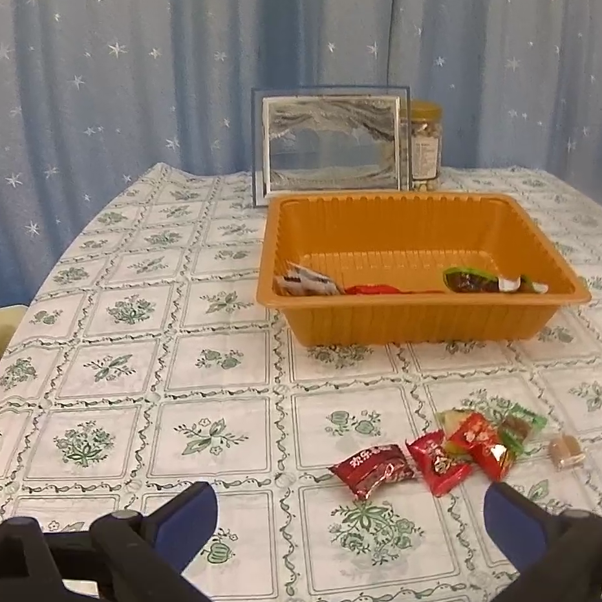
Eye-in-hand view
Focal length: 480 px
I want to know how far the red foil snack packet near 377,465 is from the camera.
0.289 m
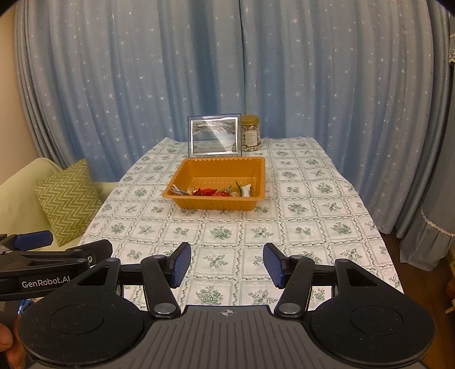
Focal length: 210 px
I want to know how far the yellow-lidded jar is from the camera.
0.815 m
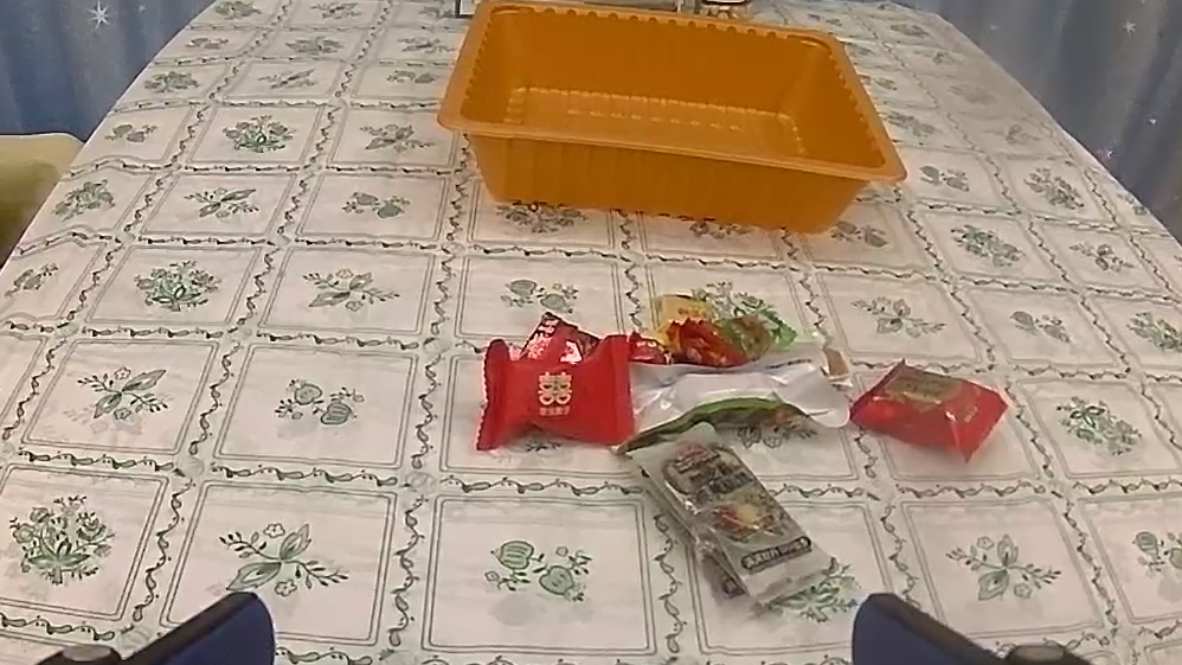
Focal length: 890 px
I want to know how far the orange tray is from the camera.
0.626 m
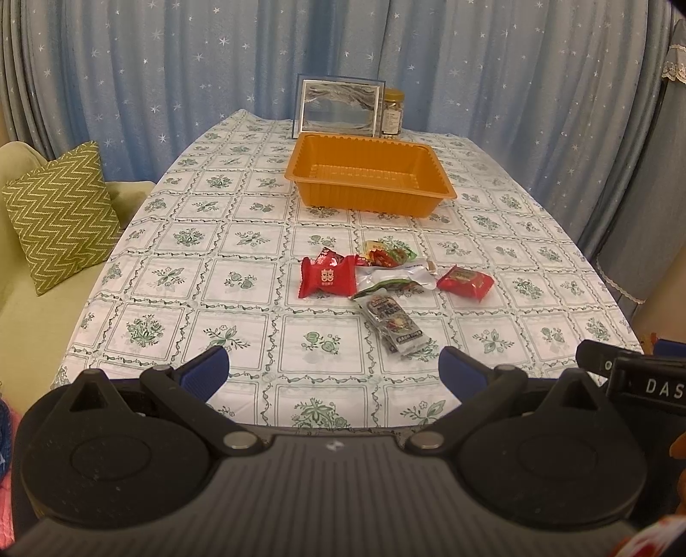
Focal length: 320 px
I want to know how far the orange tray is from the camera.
0.622 m
